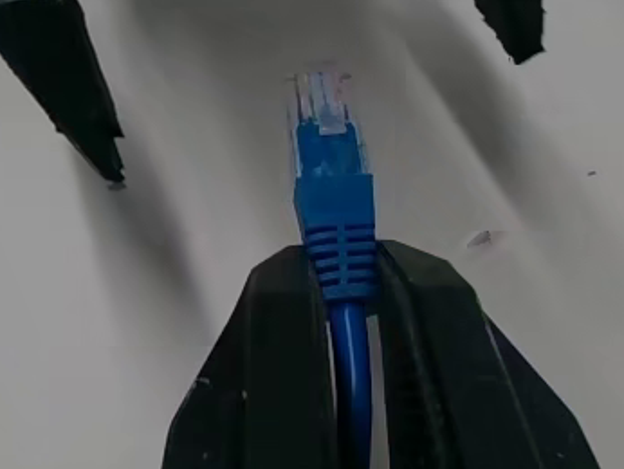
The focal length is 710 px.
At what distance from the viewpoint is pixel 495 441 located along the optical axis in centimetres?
6.4

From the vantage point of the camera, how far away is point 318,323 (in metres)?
0.08

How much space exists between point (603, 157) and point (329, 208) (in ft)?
0.33

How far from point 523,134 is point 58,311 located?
115 millimetres

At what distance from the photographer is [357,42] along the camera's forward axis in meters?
0.19

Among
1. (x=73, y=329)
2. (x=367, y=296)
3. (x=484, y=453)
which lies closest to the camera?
(x=484, y=453)

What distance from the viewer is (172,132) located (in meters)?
0.17

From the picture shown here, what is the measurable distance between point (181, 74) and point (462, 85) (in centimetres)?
7.1

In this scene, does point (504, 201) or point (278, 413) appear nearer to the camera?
point (278, 413)

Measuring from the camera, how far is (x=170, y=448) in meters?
0.07

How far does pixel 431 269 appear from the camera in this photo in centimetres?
8.7

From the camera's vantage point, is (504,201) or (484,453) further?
(504,201)

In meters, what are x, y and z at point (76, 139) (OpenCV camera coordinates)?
(-0.039, -0.016, 0.115)

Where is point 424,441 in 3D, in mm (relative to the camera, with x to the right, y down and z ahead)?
(10, 19, 68)

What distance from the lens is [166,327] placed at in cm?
14.0

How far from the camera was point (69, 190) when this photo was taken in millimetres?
155

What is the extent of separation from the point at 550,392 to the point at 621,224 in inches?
4.04

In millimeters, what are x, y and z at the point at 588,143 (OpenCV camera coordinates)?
(67, -22, 175)

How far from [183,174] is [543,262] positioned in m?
0.08

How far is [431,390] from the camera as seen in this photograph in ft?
0.23

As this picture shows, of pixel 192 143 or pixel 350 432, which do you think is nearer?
pixel 350 432

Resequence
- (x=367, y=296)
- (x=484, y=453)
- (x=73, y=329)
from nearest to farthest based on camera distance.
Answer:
(x=484, y=453), (x=367, y=296), (x=73, y=329)

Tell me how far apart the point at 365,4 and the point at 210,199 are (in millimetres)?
77
